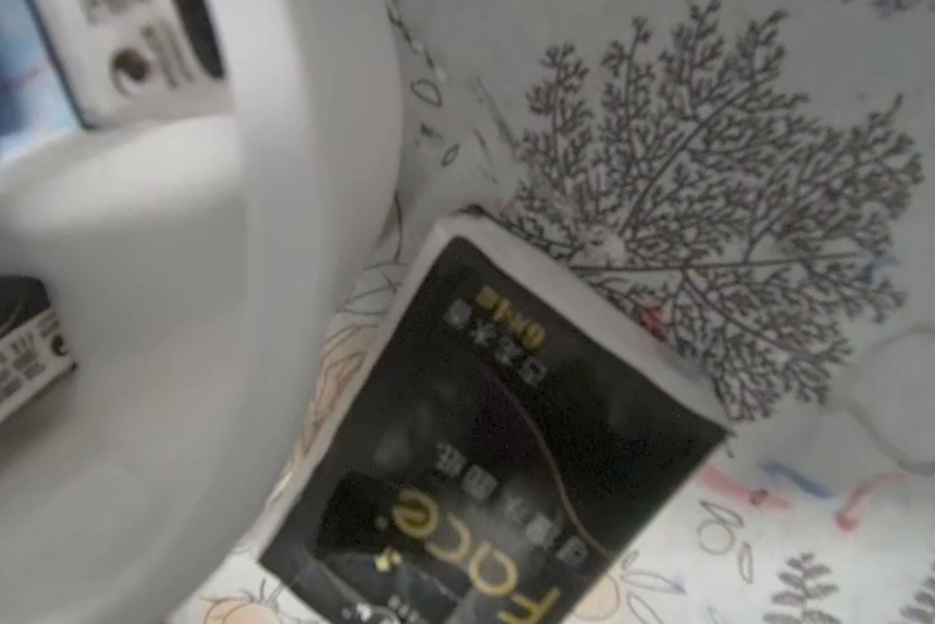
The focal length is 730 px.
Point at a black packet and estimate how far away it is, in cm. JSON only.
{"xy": [503, 453], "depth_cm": 10.0}
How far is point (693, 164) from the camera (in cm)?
10.8
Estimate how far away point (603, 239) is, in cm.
11.4
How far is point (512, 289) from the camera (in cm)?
9.6
